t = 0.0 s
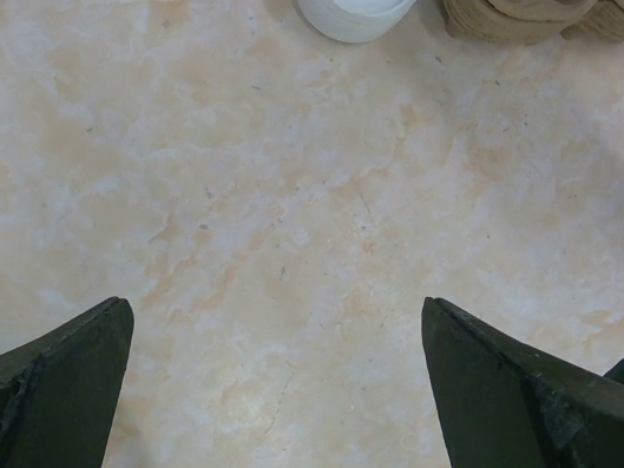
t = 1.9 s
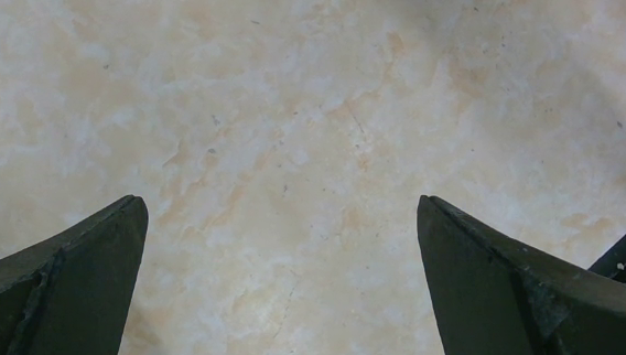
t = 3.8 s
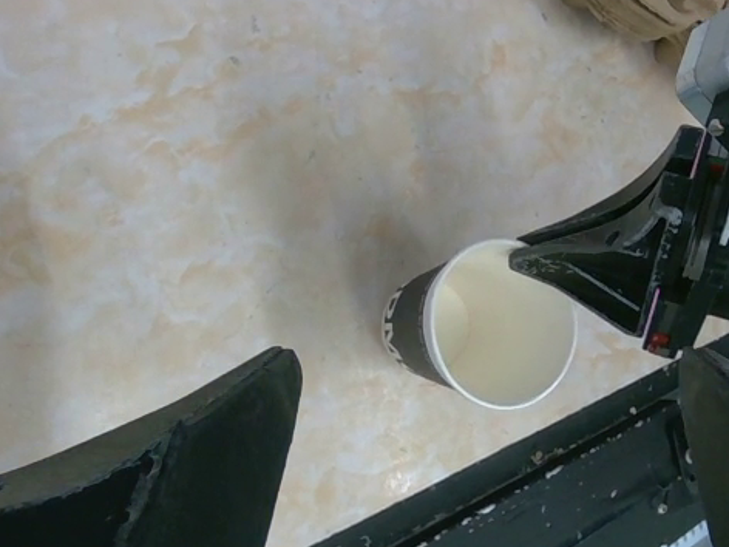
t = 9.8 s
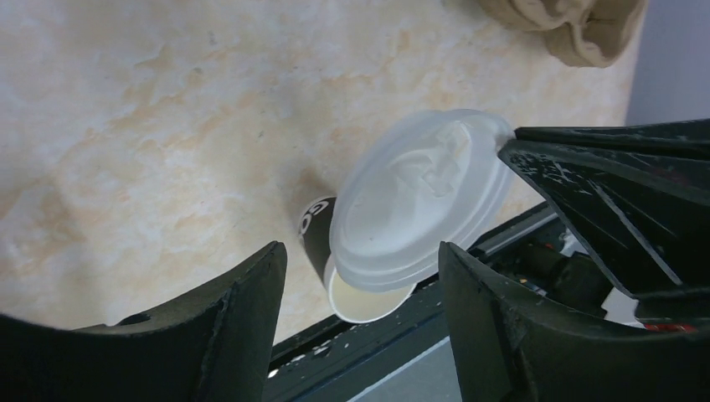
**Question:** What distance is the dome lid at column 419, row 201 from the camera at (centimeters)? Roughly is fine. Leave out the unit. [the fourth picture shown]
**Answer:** 16

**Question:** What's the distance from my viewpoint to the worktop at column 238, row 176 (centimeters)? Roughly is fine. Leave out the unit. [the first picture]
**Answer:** 39

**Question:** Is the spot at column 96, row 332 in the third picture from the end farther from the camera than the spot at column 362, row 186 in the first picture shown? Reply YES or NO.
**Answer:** NO.

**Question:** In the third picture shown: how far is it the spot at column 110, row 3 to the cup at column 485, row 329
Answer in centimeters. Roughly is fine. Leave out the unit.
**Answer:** 27

